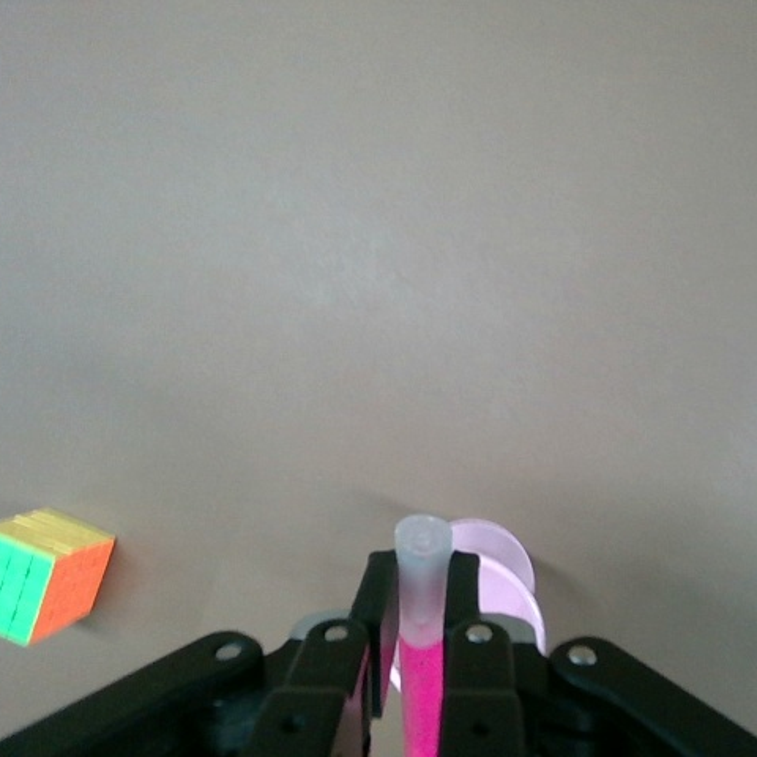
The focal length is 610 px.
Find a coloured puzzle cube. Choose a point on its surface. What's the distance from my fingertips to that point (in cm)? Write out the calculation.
Where the fingertips would meet: at (421, 616), depth ≈ 16.4 cm
Coloured puzzle cube: at (32, 573), depth ≈ 38.9 cm
Forward = object depth - fingertip depth = 38.9 - 16.4 = 22.5 cm
Right of the fingertips ≈ -26.5 cm
Down from the fingertips ≈ 5.9 cm
Straight-line distance = √(forward² + right² + down²) = √(22.5² + (-26.5)² + 5.9²) = 35.3 cm
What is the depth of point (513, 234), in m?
0.420
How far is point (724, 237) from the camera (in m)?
0.406
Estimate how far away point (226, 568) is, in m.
0.438
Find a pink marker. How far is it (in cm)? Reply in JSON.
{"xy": [421, 663], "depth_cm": 16.9}
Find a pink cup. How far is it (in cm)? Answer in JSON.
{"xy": [502, 570], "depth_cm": 32.3}
